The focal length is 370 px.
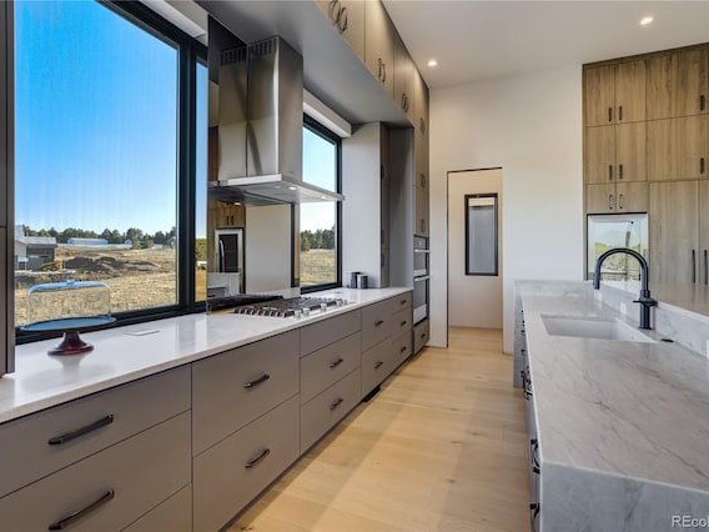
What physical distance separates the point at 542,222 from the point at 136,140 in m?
4.01

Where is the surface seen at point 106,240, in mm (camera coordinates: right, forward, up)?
(-1193, 1752, 123)

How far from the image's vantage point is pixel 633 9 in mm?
3100

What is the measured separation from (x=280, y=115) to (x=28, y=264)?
5.00ft

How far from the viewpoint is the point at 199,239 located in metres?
2.21

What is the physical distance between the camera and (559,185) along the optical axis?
13.5ft

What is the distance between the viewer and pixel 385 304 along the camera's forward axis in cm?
323

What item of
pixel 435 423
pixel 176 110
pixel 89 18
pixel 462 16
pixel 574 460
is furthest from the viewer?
pixel 462 16

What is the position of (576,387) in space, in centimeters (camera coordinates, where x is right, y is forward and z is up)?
(55, 91, -30)

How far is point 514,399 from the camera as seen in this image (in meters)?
3.01

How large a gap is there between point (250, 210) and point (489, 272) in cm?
457

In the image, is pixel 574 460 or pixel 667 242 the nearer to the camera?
pixel 574 460

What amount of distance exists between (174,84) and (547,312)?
2.62 meters

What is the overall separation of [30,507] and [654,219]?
4977 millimetres

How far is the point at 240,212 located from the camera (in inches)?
94.9

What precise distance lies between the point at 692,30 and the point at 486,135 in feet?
6.39

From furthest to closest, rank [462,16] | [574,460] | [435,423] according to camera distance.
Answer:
[462,16], [435,423], [574,460]

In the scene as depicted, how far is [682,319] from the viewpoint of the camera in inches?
55.9

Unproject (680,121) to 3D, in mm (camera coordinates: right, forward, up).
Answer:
(3313, 3719, 1464)

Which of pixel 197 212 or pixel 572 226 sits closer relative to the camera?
pixel 197 212

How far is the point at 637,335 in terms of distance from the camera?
162cm

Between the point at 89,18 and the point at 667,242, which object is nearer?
the point at 89,18

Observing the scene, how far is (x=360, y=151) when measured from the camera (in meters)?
3.88
